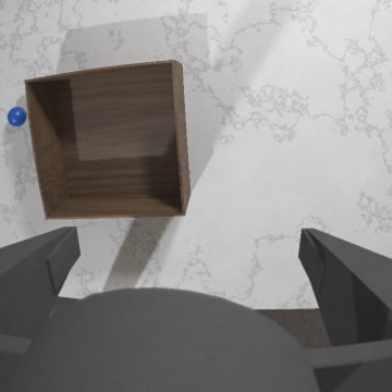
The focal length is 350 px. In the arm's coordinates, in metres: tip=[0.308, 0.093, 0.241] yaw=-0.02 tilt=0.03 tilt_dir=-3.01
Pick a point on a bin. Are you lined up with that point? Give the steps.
Bin: at (111, 142)
Spot straight below the gripper: (209, 134)
Error right in the image ≈ -0.127 m
Error up in the image ≈ -0.009 m
Image right, in the arm's axes = (cos(yaw), sin(yaw)) = (cos(-0.02), sin(-0.02)) = (1.000, -0.020)
Image up, in the arm's axes = (-sin(yaw), cos(yaw)) = (0.020, 1.000)
Move = error right × image right + error up × image up = -0.127 × (1.000, -0.020) + (-0.009) × (0.020, 1.000) = (-0.127, -0.006) m
Target = tip + move = (0.308, 0.093) + (-0.127, -0.006) = (0.181, 0.087) m
Length of the move = √((-0.127)² + (-0.006)²) = 0.127 m
Lined up (within 0.02 m)? 0.127 ≥ 0.02, so no
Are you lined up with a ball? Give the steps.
Ball: at (16, 116)
Spot straight below the gripper: (209, 134)
Error right in the image ≈ -0.253 m
Error up in the image ≈ 0.033 m
Image right, in the arm's axes = (cos(yaw), sin(yaw)) = (cos(-0.02), sin(-0.02)) = (1.000, -0.020)
Image up, in the arm's axes = (-sin(yaw), cos(yaw)) = (0.020, 1.000)
Move = error right × image right + error up × image up = -0.253 × (1.000, -0.020) + 0.033 × (0.020, 1.000) = (-0.252, 0.038) m
Target = tip + move = (0.308, 0.093) + (-0.252, 0.038) = (0.056, 0.131) m
Length of the move = √((-0.252)² + 0.038²) = 0.255 m
Lined up (within 0.02 m)? 0.255 ≥ 0.02, so no
